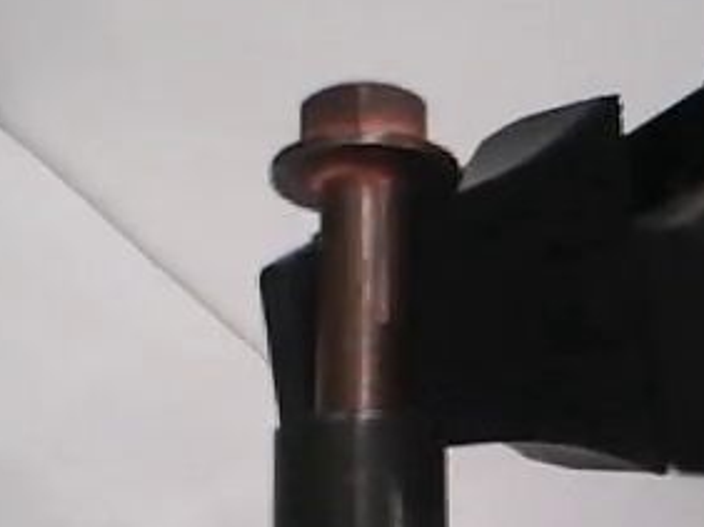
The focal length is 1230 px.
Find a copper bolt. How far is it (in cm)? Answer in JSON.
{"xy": [360, 156], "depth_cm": 12.7}
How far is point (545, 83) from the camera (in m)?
0.680
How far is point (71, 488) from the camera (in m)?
0.571
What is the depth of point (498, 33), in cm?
68.3
